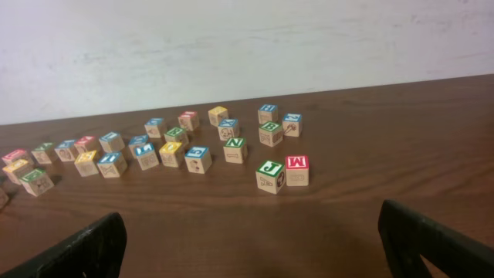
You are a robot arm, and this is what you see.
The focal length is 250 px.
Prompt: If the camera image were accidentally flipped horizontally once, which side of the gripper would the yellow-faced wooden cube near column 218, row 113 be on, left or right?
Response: right

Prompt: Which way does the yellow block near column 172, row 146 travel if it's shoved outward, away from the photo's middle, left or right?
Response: left

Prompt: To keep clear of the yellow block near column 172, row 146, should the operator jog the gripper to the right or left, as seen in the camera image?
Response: right

